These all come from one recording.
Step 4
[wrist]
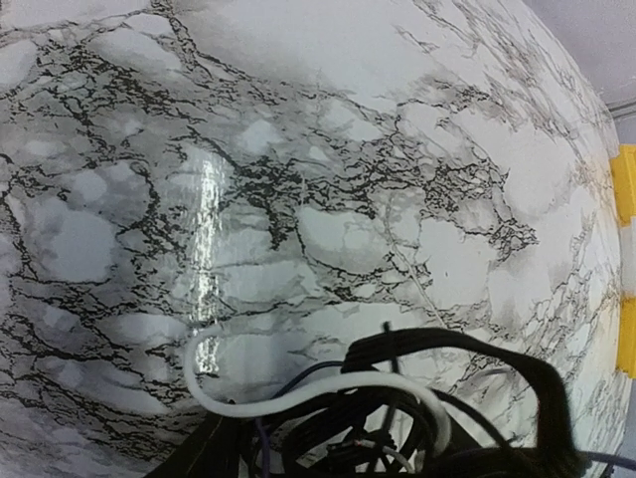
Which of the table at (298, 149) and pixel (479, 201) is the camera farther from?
pixel (479, 201)
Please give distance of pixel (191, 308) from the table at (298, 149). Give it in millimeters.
66mm
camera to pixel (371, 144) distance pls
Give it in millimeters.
135mm
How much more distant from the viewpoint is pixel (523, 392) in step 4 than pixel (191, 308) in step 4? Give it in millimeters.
91mm
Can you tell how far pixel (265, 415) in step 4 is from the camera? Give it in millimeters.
97mm
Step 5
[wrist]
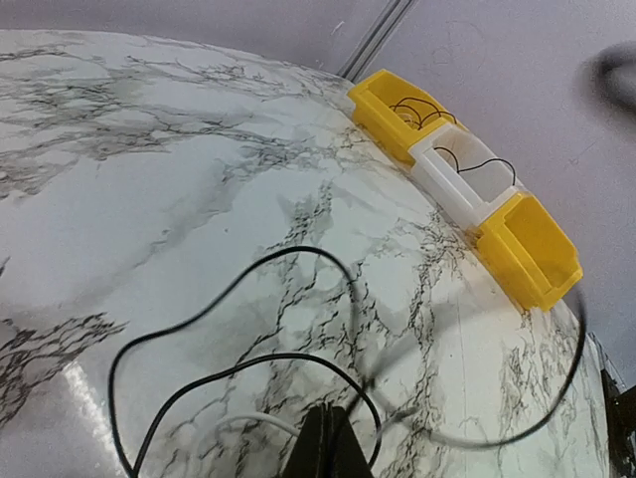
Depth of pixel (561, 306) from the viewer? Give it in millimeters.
444mm
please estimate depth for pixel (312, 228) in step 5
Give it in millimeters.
215mm
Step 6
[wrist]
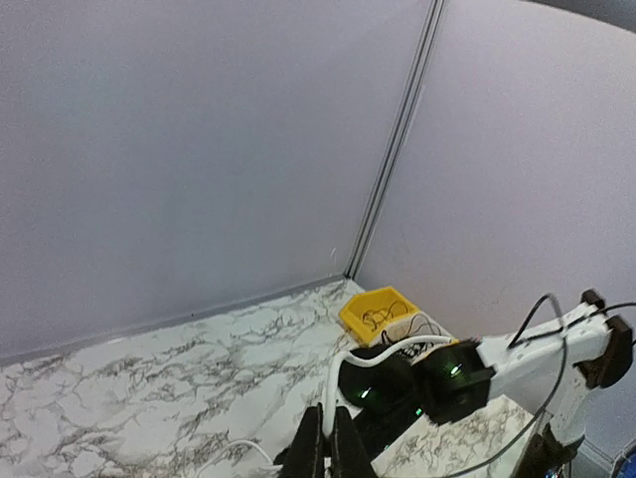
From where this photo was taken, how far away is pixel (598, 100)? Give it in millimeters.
525mm
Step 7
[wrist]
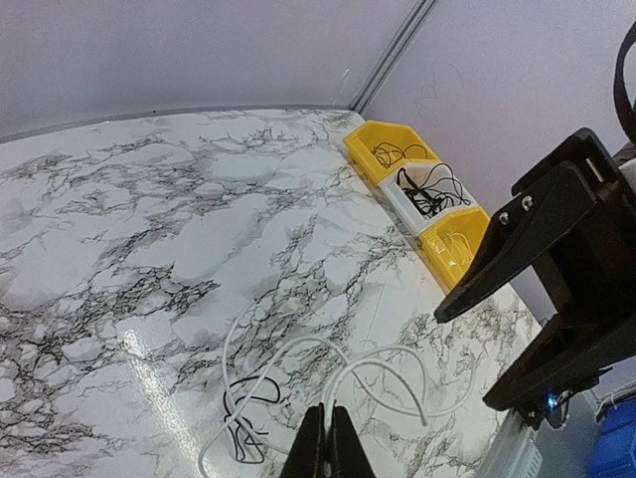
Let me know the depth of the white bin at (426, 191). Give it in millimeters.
644mm
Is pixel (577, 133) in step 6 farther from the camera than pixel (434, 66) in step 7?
no
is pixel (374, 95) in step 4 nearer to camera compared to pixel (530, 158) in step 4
yes
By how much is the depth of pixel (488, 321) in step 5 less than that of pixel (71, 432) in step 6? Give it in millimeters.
108mm
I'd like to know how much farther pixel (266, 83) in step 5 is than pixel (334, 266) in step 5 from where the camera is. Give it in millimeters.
156mm
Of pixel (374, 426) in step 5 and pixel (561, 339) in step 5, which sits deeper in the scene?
pixel (561, 339) in step 5
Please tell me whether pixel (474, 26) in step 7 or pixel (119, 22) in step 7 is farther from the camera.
pixel (474, 26) in step 7
